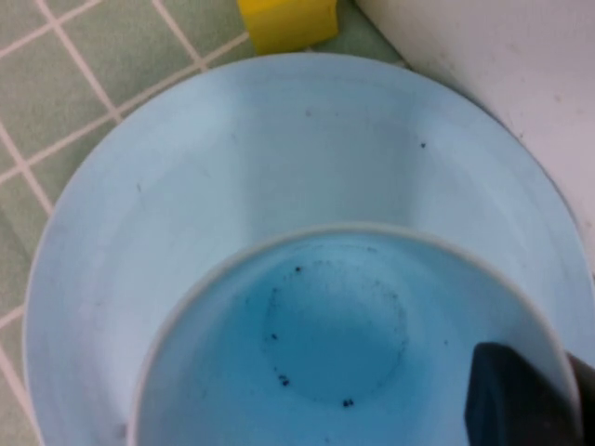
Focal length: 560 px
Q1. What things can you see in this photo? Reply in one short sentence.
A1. I can see a blue cup or bowl on a light blue plate, a yellow object, a white object, a dark gripper part and a green surface with a grid of pale lines.

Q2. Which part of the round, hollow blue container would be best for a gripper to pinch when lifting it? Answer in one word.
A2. Rim.

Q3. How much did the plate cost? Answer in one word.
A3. Unknown.

Q4. Can you tell me whether the spot at pixel column 432, row 156 or the spot at pixel column 468, row 409 is closer to the camera?
A4. spot at pixel column 468, row 409

